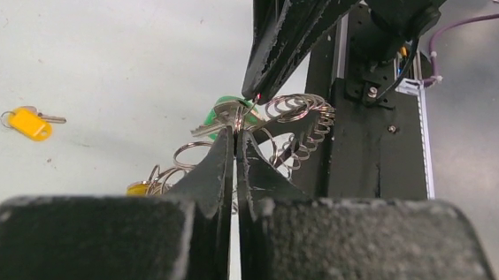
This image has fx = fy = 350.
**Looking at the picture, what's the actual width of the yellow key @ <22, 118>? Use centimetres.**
2.2

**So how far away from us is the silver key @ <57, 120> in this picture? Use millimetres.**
373

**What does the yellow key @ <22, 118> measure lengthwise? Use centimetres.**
4.5

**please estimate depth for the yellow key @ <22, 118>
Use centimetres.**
36.1

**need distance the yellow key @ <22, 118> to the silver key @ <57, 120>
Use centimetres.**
3.4

